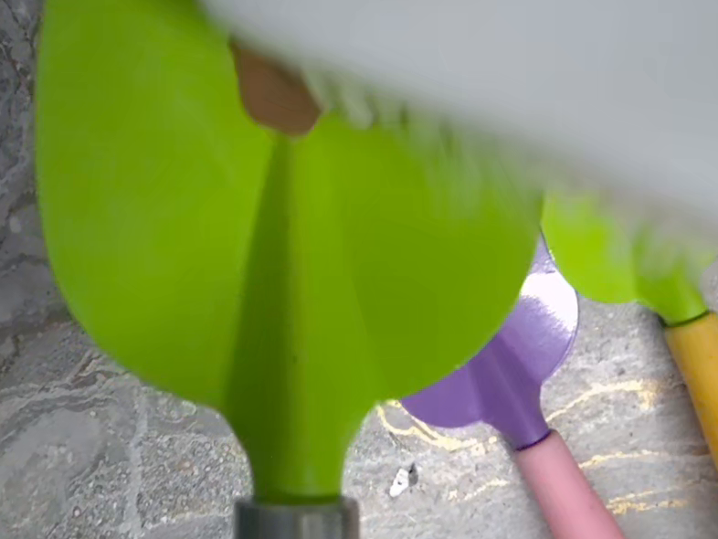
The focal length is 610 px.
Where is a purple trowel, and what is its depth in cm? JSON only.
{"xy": [489, 392], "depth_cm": 21.8}
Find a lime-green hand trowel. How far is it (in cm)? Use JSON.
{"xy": [294, 278], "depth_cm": 8.9}
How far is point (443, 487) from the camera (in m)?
0.230
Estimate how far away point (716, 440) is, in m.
0.207
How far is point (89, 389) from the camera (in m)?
0.227
